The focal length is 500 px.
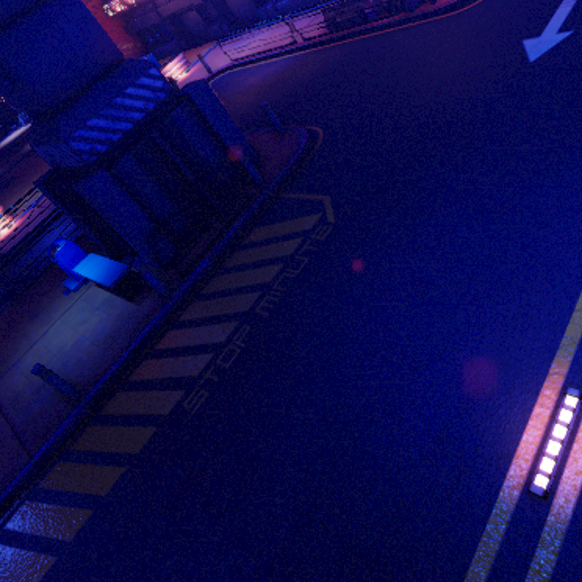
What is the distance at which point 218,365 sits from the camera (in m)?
9.16

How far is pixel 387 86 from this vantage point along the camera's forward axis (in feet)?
42.4

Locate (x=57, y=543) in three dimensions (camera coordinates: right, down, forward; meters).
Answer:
(-3.57, 3.77, 8.47)

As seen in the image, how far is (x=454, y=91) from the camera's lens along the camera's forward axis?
35.9ft

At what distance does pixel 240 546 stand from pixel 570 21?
12.0 m

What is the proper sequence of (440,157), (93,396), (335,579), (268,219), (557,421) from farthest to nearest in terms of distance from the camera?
(268,219)
(93,396)
(440,157)
(335,579)
(557,421)

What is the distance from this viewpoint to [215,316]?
10.2 m

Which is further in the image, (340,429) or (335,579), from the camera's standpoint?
(340,429)

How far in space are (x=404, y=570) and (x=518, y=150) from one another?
6.74 meters

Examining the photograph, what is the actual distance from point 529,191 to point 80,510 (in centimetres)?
879

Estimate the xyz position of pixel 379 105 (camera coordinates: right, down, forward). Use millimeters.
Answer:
(2317, -4889, 12430)

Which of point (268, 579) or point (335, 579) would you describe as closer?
point (335, 579)

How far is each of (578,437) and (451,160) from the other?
5.70m

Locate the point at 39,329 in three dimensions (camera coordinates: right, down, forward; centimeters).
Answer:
(-657, 88, 1364)

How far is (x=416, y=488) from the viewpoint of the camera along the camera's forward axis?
5.95m

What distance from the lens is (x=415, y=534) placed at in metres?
5.68

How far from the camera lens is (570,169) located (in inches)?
300

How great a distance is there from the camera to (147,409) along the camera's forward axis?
9409 mm

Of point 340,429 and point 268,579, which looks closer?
point 268,579

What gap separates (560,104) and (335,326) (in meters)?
5.88

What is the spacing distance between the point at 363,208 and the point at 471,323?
12.4 feet

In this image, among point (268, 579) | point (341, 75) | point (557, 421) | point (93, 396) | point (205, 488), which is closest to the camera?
point (557, 421)

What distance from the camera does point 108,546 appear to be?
787 centimetres
